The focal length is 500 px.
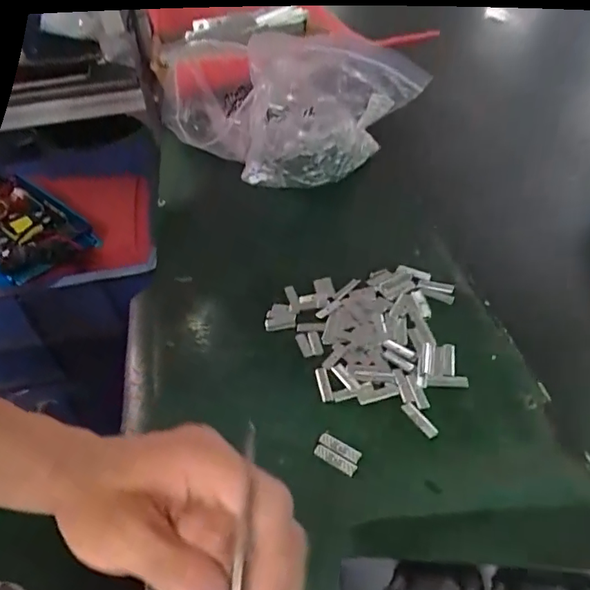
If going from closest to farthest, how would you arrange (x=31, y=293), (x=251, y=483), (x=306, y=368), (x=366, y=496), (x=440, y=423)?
(x=251, y=483) < (x=366, y=496) < (x=440, y=423) < (x=306, y=368) < (x=31, y=293)

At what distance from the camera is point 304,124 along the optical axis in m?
0.503

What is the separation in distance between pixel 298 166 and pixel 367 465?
298mm

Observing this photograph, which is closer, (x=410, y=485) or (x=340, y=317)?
(x=410, y=485)

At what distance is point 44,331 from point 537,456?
2.106 feet

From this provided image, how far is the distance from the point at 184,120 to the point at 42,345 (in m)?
0.390

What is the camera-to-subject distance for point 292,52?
416 millimetres

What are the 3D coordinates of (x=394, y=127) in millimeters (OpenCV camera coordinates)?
(113, -190, 570)

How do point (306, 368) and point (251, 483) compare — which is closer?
point (251, 483)

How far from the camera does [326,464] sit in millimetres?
331

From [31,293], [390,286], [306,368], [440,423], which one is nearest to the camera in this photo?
[440,423]

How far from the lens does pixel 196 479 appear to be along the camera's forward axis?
207 mm

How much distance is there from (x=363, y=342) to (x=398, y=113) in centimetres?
26.4

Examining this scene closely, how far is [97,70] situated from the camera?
835 mm

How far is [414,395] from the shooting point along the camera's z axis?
0.362 meters

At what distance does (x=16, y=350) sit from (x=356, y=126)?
0.558m

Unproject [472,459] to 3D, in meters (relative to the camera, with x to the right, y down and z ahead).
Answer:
(0.115, 0.106, 0.324)

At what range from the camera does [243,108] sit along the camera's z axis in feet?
1.857

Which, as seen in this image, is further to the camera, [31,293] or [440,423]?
[31,293]

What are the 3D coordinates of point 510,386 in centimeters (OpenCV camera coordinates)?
(15.9, 6.8, 37.1)

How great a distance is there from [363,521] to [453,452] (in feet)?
0.248

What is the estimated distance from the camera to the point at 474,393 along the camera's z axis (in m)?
0.364

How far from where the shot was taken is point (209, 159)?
2.030ft
